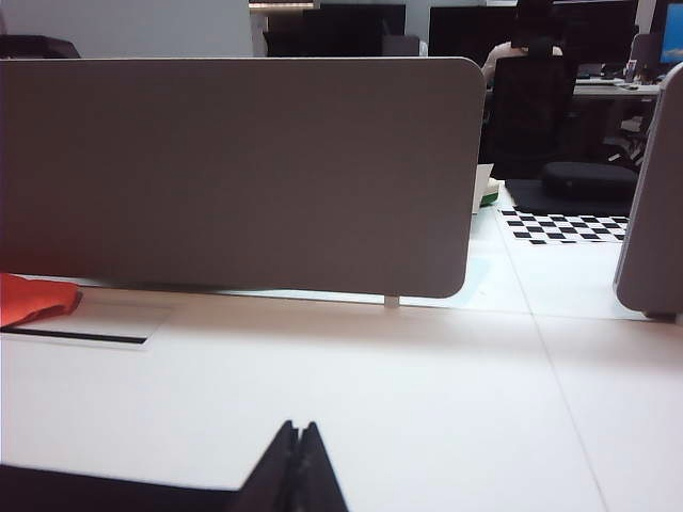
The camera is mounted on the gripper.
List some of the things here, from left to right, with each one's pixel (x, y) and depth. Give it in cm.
- orange cloth: [21, 300]; 71.3 cm
- black computer monitor: [326, 32]; 322.2 cm
- gray desk divider panel: [351, 175]; 63.3 cm
- black computer monitor: [471, 32]; 386.6 cm
- black office chair: [531, 96]; 302.1 cm
- black and white checkerboard: [533, 228]; 101.0 cm
- black computer monitor: [596, 31]; 354.6 cm
- gray desk divider panel: [649, 277]; 64.2 cm

